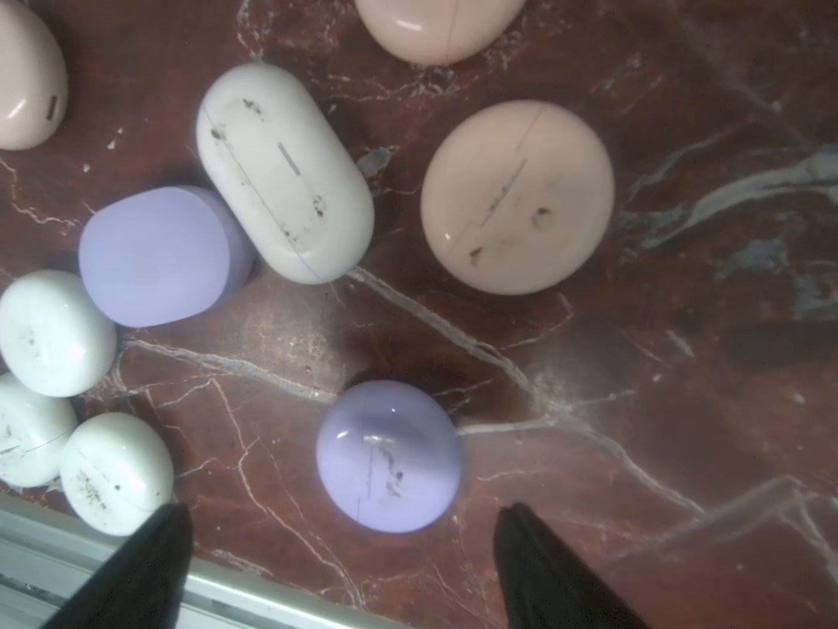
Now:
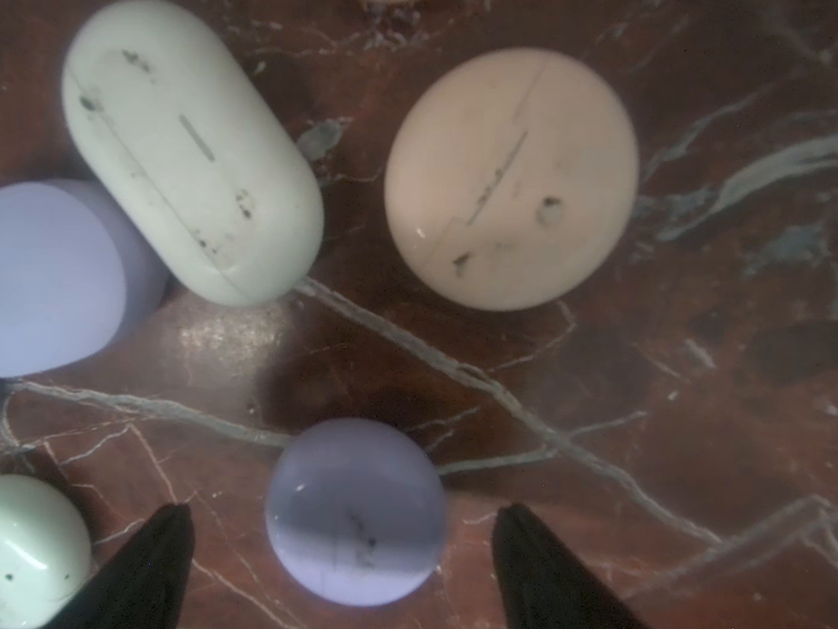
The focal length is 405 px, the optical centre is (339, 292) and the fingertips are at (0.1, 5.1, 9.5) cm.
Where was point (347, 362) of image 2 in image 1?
[386, 336]
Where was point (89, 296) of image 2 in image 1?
[203, 269]
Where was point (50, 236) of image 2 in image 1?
[181, 225]
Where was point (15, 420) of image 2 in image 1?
[125, 370]
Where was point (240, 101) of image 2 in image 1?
[320, 134]
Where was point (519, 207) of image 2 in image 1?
[519, 214]
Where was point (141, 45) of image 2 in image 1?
[256, 96]
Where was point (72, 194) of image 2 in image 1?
[198, 196]
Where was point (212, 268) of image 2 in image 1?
[292, 253]
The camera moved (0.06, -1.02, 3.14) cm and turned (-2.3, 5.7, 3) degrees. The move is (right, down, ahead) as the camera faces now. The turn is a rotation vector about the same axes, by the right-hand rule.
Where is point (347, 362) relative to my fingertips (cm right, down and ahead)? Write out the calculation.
Same point in image 1: (386, 336)
Lens distortion: small
Without the rotation = (386, 336) rotated by (2.3, -5.7, -3) degrees = (347, 318)
Parallax in y = 318 − 362 = -44 px
Pixels from centre = 318 − 292 = 26 px
Depth = (focal length × move down − pixels from centre × move ahead) ÷ parallax = (405 × (-1.02) − 26 × 3.14) ÷ (-44) = (-413.1 − 81.64) ÷ (-44) = -494.74 ÷ (-44) = 11.2 cm
Right of the camera = (x − centre x) × depth ÷ focal length = (347 − 339) × 11.2 ÷ 405 = 0.2 cm
Down from the camera = (y − centre y) × depth ÷ focal length = (362 − 292) × 11.2 ÷ 405 = 1.9 cm
Offset = (right, down, depth) − fingertips = (0.2, 1.9, 11.2) − (0.1, 5.1, 9.5) = (0.1, -3.2, 1.7) cm
Between the fingers? no
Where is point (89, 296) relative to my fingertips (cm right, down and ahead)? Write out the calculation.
Same point in image 1: (203, 269)
Lens distortion: small
Without the rotation = (203, 269) rotated by (2.3, -5.7, -3) degrees = (154, 260)
Parallax in x = 154 − 89 = 65 px
Pixels from centre = 154 − 339 = -185 px
Depth = (focal length × move right − pixels from centre × move ahead) ÷ parallax = (405 × 0.06 − (-185) × 3.14) ÷ 65 = (24.3 − (-580.9)) ÷ 65 = 605.2 ÷ 65 = 9.3 cm
Right of the camera = (x − centre x) × depth ÷ focal length = (89 − 339) × 9.3 ÷ 405 = -5.7 cm
Down from the camera = (y − centre y) × depth ÷ focal length = (296 − 292) × 9.3 ÷ 405 = 0.1 cm
Offset = (right, down, depth) − fingertips = (-5.7, 0.1, 9.3) − (0.1, 5.1, 9.5) = (-5.8, -5.0, -0.2) cm
Between the fingers? no
